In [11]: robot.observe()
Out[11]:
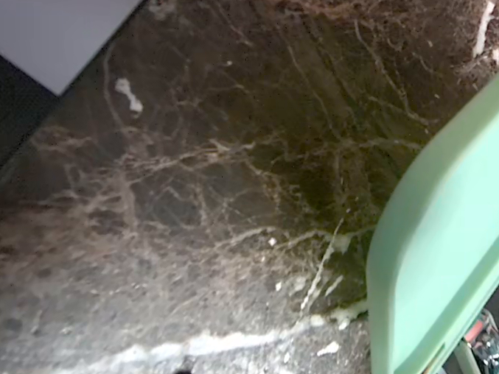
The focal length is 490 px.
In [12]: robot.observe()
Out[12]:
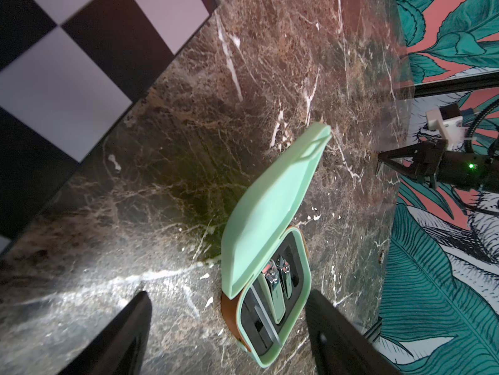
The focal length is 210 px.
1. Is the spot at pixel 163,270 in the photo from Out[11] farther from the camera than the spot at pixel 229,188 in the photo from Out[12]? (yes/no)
No
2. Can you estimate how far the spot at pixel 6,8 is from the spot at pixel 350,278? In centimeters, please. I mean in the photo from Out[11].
12.7 centimetres
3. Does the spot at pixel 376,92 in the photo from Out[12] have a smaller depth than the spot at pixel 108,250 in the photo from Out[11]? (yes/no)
No
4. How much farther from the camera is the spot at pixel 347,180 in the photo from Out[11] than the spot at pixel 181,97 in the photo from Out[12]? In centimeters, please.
4.1 centimetres
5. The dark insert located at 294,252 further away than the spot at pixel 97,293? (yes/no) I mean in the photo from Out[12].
Yes
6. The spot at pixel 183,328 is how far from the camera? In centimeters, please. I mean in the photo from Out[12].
15.4 centimetres
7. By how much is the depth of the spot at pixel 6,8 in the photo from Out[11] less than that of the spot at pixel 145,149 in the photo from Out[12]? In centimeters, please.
2.1 centimetres
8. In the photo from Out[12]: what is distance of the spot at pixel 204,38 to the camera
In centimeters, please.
13.9 centimetres
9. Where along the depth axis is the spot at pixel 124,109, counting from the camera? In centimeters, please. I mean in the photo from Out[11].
13.7 centimetres
